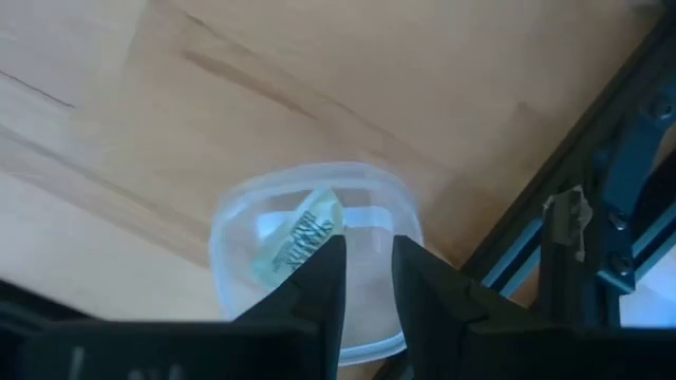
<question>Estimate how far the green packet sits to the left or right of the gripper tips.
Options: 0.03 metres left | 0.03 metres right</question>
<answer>0.03 metres left</answer>
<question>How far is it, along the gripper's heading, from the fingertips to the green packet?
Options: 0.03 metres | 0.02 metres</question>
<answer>0.03 metres</answer>
